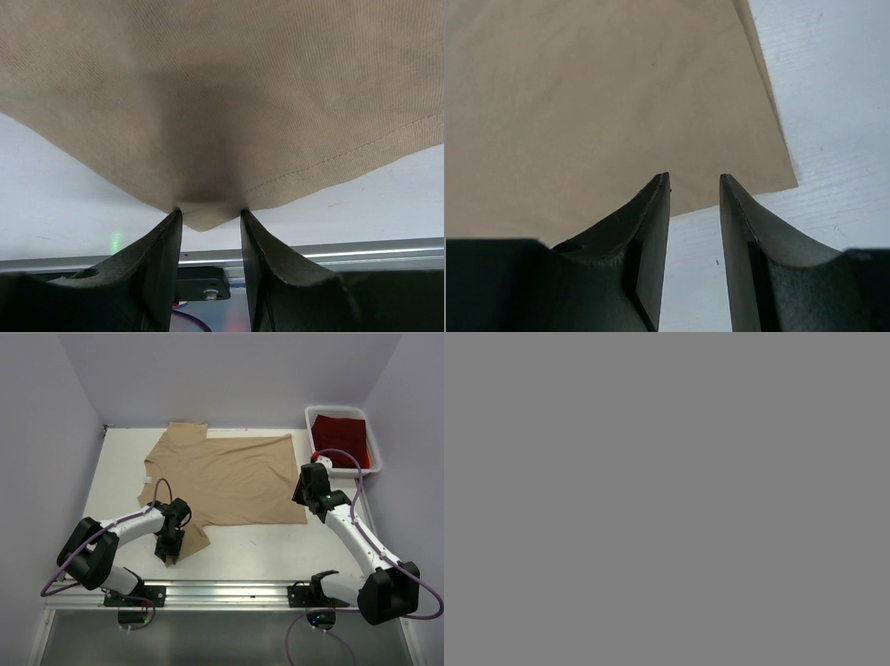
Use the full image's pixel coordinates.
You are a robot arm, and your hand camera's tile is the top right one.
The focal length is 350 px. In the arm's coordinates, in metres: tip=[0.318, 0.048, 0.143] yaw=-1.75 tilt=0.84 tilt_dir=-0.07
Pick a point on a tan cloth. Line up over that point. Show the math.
Tan cloth: pixel (564, 54)
Spot straight below the gripper: (715, 156)
Offset right in the image ≈ -0.122 m
Offset up in the image ≈ 0.081 m
Image right, in the arm's axes = (cos(yaw), sin(yaw)) = (cos(-1.75), sin(-1.75)) = (-0.178, -0.984)
Image up, in the arm's axes = (-sin(yaw), cos(yaw)) = (0.984, -0.178)
Move = offset right × image right + offset up × image up = -0.122 × (-0.178, -0.984) + 0.081 × (0.984, -0.178) = (0.101, 0.106) m
New position = tip + move = (0.318, 0.048) + (0.101, 0.106) = (0.419, 0.154) m
Length of the move = √(0.101² + 0.106²) = 0.146 m
Lined up before moving (within 0.02 m)? 0.146 ≥ 0.02, so no
